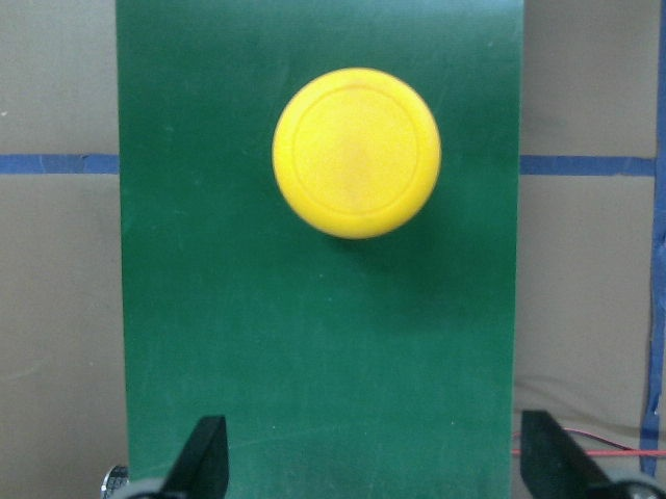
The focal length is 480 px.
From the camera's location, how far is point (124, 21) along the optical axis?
0.18 meters

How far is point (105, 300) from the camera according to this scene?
26.0cm

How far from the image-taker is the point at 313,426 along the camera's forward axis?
0.19 metres

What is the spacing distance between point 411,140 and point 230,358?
10.8 centimetres

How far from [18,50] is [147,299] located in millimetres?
168

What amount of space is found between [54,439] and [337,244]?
206mm

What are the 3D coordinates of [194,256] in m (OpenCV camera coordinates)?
(-0.053, 0.002, 0.183)

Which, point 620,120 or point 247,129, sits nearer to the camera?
point 247,129

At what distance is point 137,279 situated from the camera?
0.18 meters

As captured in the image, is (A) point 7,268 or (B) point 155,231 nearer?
(B) point 155,231

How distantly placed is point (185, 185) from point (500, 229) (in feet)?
0.39

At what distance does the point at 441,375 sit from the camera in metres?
0.18

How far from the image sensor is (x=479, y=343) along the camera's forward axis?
183mm

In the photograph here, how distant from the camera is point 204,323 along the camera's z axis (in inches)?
7.30

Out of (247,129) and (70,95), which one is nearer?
(247,129)

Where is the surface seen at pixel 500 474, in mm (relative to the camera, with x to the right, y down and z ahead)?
(64, 87, 186)

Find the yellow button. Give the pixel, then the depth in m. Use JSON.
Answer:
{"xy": [356, 153], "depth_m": 0.137}

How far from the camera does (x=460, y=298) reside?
0.597 ft
